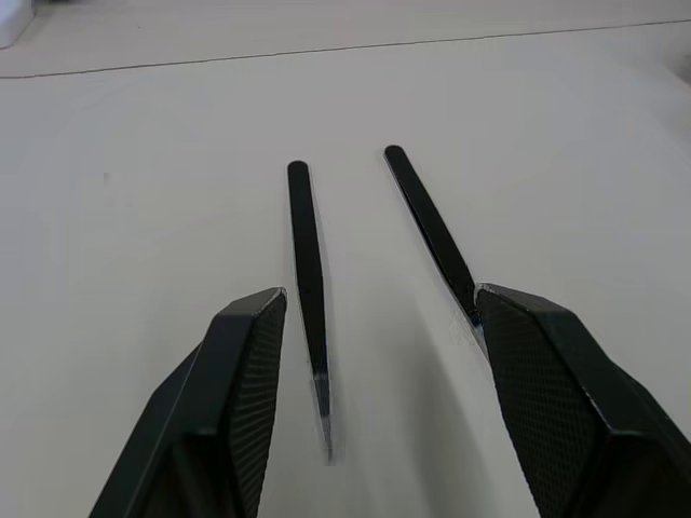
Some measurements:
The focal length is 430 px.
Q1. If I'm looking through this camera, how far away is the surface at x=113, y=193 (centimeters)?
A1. About 17.8 cm

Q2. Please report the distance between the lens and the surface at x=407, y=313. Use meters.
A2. About 0.146 m

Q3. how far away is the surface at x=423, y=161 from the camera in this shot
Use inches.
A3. About 7.7 in

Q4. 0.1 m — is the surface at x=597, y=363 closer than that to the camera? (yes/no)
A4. Yes

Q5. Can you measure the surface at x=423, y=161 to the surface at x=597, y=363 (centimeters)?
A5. About 14.7 cm

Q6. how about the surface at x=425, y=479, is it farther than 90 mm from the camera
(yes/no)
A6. Yes

